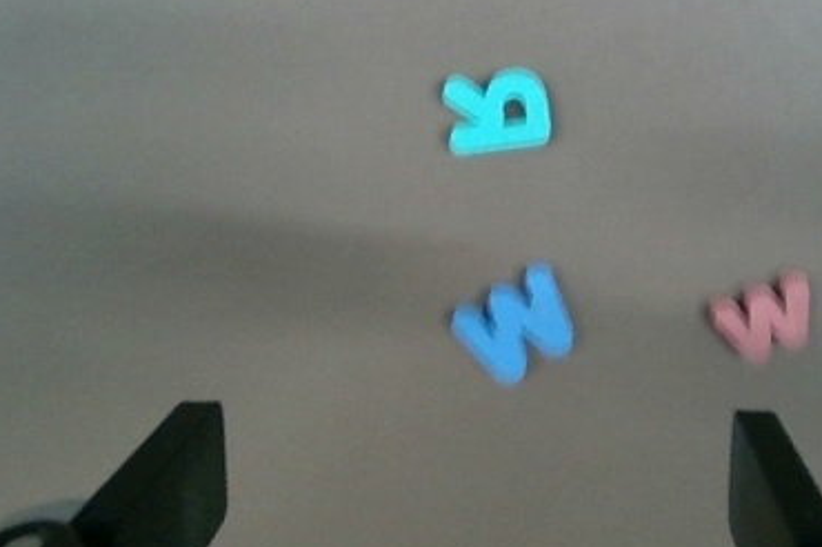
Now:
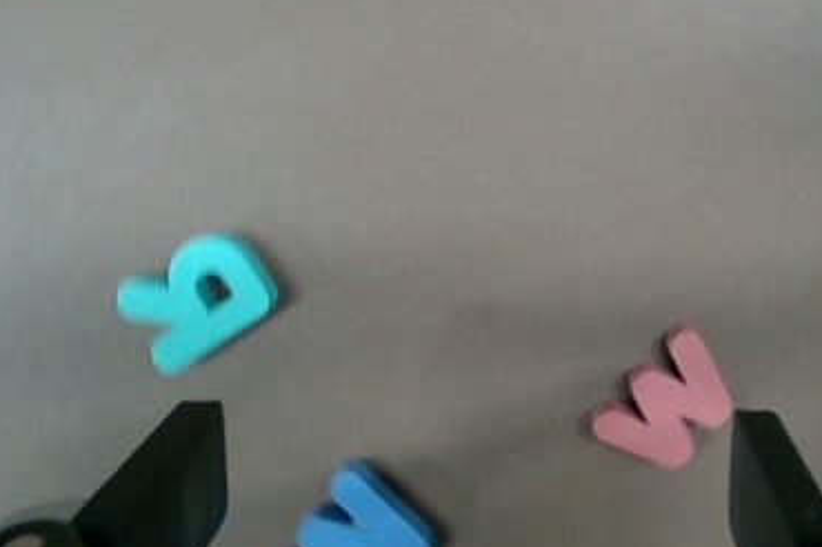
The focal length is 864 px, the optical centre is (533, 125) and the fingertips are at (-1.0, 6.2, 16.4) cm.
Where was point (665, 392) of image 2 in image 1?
[768, 311]
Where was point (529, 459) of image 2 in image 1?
[658, 312]
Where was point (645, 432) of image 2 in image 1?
[744, 332]
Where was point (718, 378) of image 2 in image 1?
[807, 316]
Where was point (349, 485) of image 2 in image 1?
[537, 275]
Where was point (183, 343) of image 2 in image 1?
[476, 137]
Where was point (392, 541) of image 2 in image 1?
[549, 324]
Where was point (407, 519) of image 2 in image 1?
[563, 314]
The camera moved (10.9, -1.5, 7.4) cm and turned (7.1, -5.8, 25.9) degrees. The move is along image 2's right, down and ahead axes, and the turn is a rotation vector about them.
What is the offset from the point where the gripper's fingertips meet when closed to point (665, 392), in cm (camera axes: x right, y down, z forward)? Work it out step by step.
In image 1: (768, 311)
Lens distortion: small
Without the rotation = (768, 311) rotated by (-7.1, 5.8, -25.9) degrees = (957, 281)
Parallax in x = 957 - 665 = 292 px
Pixels from centre = 957 - 533 = 424 px
Depth = (focal length × move right - pixels from centre × move ahead) / parallax = (864 × 10.9 - 424 × 7.4) / 292 = (9417.6 - 3137.6) / 292 = 6280 / 292 = 21.5 cm
Right of the camera = (x - centre x) × depth / focal length = (665 - 533) × 21.5 / 864 = 3.3 cm
Down from the camera = (y - centre y) × depth / focal length = (392 - 125) × 21.5 / 864 = 6.6 cm
From the fingertips = (right, down, depth) - fingertips = (3.3, 6.6, 21.5) - (-1.0, 6.2, 16.4) = (4.3, 0.4, 5.1) cm
Between the fingers? no
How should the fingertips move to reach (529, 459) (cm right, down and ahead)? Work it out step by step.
In image 1: (658, 312)
Lens distortion: small
Without the rotation = (658, 312) rotated by (-7.1, 5.8, -25.9) degrees = (850, 331)
Parallax in x = 850 - 529 = 321 px
Pixels from centre = 850 - 533 = 317 px
Depth = (focal length × move right - pixels from centre × move ahead) / parallax = (864 × 10.9 - 317 × 7.4) / 321 = (9417.6 - 2345.8) / 321 = 7071.8 / 321 = 22.0 cm
Right of the camera = (x - centre x) × depth / focal length = (529 - 533) × 22.0 / 864 = -0.1 cm
Down from the camera = (y - centre y) × depth / focal length = (459 - 125) × 22.0 / 864 = 8.5 cm
From the fingertips = (right, down, depth) - fingertips = (-0.1, 8.5, 22.0) - (-1.0, 6.2, 16.4) = (0.9, 2.3, 5.6) cm
Between the fingers? no
